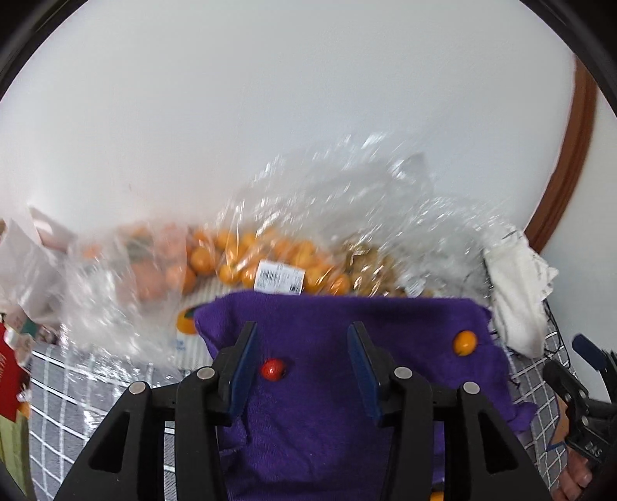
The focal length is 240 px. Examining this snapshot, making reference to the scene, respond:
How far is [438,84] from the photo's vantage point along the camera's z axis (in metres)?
0.24

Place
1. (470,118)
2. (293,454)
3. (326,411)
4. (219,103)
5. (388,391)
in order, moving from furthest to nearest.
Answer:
(470,118), (219,103), (326,411), (293,454), (388,391)

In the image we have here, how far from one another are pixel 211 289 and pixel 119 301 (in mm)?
121

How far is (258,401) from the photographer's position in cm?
18.5

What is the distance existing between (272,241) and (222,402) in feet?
0.80

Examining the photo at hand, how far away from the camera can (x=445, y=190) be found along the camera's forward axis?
318mm

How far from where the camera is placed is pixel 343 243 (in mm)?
323

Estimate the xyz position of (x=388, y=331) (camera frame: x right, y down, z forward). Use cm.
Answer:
(9.5, 9.5, 26.1)

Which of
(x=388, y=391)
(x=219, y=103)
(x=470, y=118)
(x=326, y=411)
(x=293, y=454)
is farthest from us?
(x=470, y=118)

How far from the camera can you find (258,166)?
0.30 metres

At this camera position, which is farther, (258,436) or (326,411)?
(326,411)

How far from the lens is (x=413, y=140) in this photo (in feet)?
0.97

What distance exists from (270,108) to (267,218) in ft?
0.46

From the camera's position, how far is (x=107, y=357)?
169mm

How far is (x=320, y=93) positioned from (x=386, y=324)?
292 millimetres

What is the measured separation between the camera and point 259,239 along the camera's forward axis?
0.956ft

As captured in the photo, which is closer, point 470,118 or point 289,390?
point 289,390

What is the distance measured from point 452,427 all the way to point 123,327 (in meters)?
0.28

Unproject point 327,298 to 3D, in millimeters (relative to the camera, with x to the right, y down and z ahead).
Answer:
(20, 51, 252)

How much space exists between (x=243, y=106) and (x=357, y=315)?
0.28 m

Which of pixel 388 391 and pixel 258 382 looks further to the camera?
pixel 258 382

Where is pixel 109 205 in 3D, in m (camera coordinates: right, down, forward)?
(-0.330, -0.082, 0.289)

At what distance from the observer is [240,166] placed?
0.30 meters
